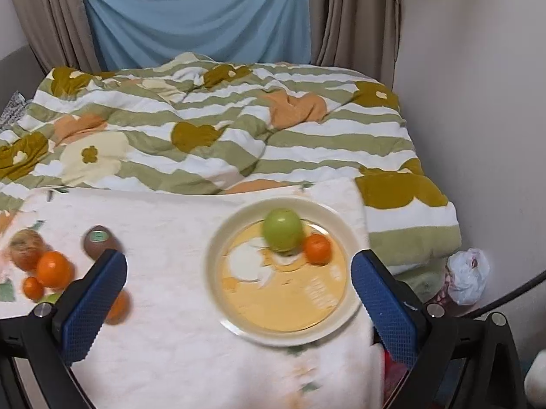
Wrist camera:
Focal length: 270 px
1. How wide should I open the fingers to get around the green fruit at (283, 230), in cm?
Roughly 4.9 cm.
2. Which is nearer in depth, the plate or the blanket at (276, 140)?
The plate.
